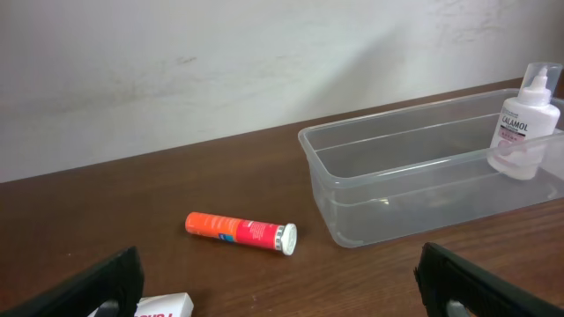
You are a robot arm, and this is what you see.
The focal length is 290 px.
What lateral offset separates the container at (406, 180) from the gripper's fingertips? Answer in centimeters. Digits only. Count right as positive.

11.7

What lateral offset separates the white bottle at (530, 115) from the gripper's fingertips? Answer in centimeters. Digits only. Positive means right.

28.4

How much further along its pointing direction must the tool tip go to reach the level of the container at (406, 180)? Answer in centimeters. Digits only.

16.1

Estimate how far from the lens the white bottle at (530, 115) is. Answer in centimeters. Digits only.

32.4

